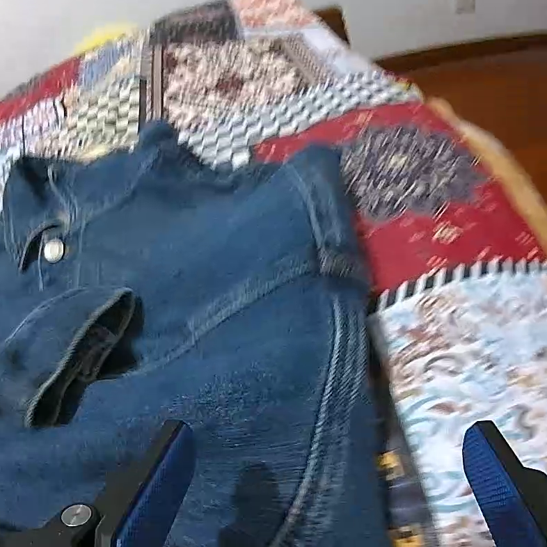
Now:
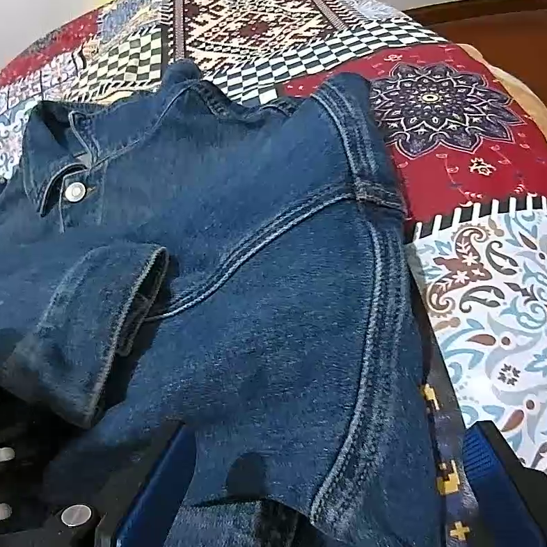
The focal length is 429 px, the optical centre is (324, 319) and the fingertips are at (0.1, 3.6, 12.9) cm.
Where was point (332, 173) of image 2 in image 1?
[299, 245]
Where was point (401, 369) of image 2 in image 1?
[353, 436]
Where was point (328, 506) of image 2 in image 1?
out of view
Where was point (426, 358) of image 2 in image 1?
[385, 427]
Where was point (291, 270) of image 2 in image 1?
[253, 338]
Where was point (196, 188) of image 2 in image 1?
[168, 252]
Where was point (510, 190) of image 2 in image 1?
[474, 255]
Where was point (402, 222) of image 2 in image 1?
[365, 293]
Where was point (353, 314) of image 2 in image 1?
[309, 380]
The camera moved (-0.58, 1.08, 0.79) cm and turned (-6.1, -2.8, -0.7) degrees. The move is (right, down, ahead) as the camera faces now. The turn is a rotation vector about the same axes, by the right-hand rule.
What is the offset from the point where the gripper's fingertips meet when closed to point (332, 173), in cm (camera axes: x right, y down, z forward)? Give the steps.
In image 1: (299, 245)
Lens distortion: too large to triangulate
Estimated depth ≈ 18.8 cm
Right of the camera ≈ 0.4 cm
Down from the camera ≈ -6.7 cm
Offset = (right, down, depth) − fingertips = (0.4, -6.7, 18.8) − (0.1, 3.6, 12.9) = (0.3, -10.3, 5.9) cm
Is that point where the fingertips would close? no
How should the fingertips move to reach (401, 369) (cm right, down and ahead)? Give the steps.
In image 1: (353, 436)
Lens distortion: too large to triangulate
Estimated depth ≈ 15.0 cm
Right of the camera = (x − centre x) × depth / focal length = (401 − 324) × 15.0 / 429 = 2.7 cm
Down from the camera = (y − centre y) × depth / focal length = (369 − 319) × 15.0 / 429 = 1.7 cm
Offset = (right, down, depth) − fingertips = (2.7, 1.7, 15.0) − (0.1, 3.6, 12.9) = (2.6, -1.9, 2.1) cm
Is that point where the fingertips would close? no
